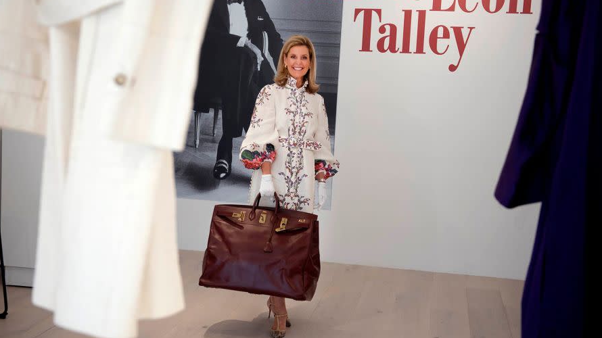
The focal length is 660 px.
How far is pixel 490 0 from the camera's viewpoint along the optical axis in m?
4.90

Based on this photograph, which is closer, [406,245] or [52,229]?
[52,229]

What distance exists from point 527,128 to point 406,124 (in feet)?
11.4

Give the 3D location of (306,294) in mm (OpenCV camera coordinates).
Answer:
(25, 616, 3241)

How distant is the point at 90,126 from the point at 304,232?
212 cm

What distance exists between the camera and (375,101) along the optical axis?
5.12 meters

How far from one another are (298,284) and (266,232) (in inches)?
11.9

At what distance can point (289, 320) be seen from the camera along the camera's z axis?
12.3ft

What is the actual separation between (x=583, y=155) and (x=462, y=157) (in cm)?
362

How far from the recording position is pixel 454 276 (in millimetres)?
5031

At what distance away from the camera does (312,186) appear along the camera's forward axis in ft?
12.0

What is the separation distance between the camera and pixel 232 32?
531cm

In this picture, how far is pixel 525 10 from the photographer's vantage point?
4.84 meters

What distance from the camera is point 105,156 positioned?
4.09 feet

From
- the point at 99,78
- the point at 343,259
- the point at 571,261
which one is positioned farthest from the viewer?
the point at 343,259

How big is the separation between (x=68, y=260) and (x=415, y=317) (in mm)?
2949

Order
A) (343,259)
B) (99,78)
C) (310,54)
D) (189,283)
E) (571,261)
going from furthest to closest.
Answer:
(343,259) → (189,283) → (310,54) → (571,261) → (99,78)

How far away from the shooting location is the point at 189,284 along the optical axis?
4.41m

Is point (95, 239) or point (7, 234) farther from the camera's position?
point (7, 234)

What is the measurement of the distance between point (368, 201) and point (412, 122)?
0.71 metres

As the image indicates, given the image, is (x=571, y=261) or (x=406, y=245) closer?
(x=571, y=261)

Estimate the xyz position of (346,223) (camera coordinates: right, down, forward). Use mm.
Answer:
(362, 432, 5235)

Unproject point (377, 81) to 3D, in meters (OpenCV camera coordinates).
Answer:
(0.59, -0.68, 5.10)
